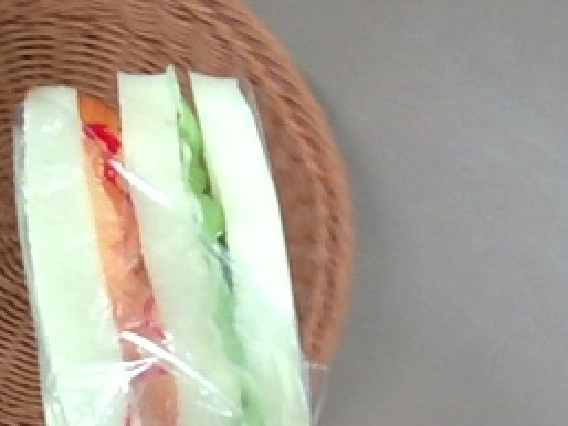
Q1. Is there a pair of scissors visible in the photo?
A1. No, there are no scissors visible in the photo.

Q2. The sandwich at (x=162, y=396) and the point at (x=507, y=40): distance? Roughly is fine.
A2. approximately 36 cm

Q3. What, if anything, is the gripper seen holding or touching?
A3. Nothing; no gripper is visible.

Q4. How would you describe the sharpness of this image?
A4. The image is somewhat soft and slightly blurry, with limited fine detail.

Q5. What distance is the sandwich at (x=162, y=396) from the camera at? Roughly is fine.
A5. approximately 13 cm

